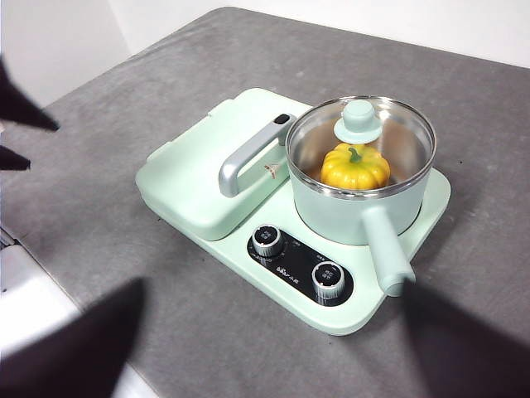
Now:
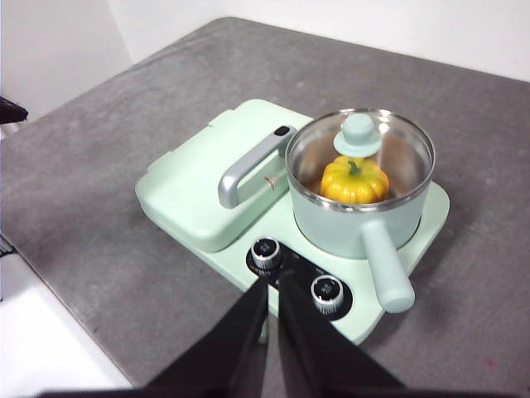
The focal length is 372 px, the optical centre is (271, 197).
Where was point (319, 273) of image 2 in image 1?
[320, 259]
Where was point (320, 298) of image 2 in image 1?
[322, 283]
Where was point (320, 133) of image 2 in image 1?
[321, 121]
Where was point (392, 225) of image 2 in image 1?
[392, 211]
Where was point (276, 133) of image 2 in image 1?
[276, 121]
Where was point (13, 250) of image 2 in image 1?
[15, 243]
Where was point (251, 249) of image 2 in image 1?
[252, 237]
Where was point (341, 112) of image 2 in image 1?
[341, 99]
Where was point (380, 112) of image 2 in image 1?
[381, 99]
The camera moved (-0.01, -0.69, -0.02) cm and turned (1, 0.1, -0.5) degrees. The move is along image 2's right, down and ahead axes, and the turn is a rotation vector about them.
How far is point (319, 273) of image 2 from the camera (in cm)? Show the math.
Same point in image 1: (320, 259)
Lens distortion: small
Corrected for the turn = (320, 259) rotated by (-1, -0.1, 0.5) degrees = (319, 266)
Shift in y = 266 - 273 = -7 px, too small to triangulate
Depth ≈ 41.3 cm
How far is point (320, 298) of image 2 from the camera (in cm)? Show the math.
Same point in image 1: (322, 283)
Lens distortion: small
Corrected for the turn = (322, 283) rotated by (-1, -0.1, 0.5) degrees = (321, 290)
Shift in y = 290 - 298 = -8 px, too small to triangulate
Depth ≈ 37.6 cm
